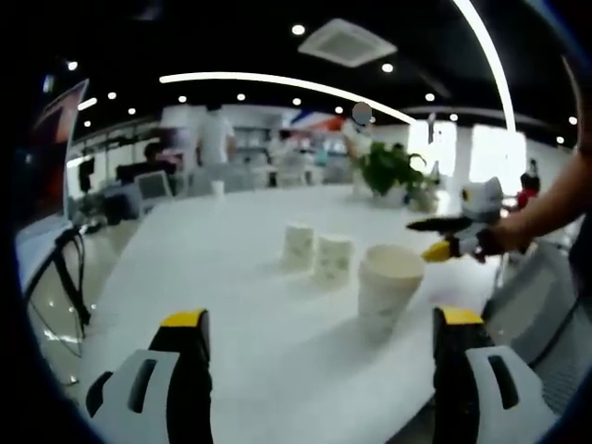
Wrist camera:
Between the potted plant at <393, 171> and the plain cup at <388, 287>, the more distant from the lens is the potted plant.
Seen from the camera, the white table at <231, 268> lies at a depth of 354 mm.
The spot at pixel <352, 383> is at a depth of 156 mm.
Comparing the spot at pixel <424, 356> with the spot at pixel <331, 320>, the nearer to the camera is the spot at pixel <424, 356>.
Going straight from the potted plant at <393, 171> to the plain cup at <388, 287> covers 750 mm.
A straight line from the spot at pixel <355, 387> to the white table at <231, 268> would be 300 mm long.
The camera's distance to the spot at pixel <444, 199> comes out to 1317 mm.
